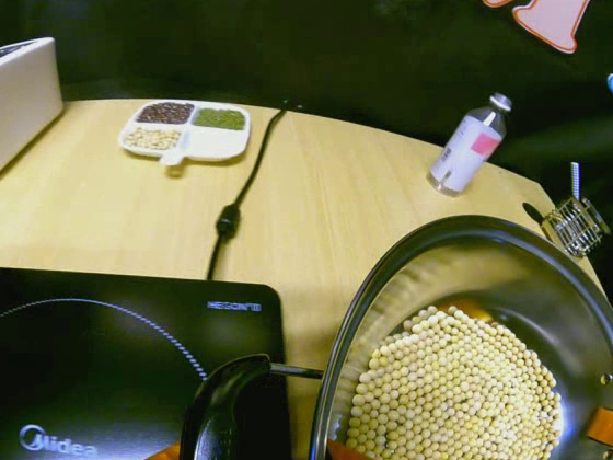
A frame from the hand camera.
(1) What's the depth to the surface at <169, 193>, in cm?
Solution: Roughly 33.8 cm from the viewpoint.
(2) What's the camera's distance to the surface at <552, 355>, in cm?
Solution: Maybe 20.4 cm.
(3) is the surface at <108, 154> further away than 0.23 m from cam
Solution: Yes
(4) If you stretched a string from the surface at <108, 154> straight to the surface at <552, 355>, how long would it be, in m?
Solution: About 0.497 m apart.
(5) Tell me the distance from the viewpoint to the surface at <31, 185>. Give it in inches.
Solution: About 11.8 in from the camera.
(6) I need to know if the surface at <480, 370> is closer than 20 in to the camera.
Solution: Yes
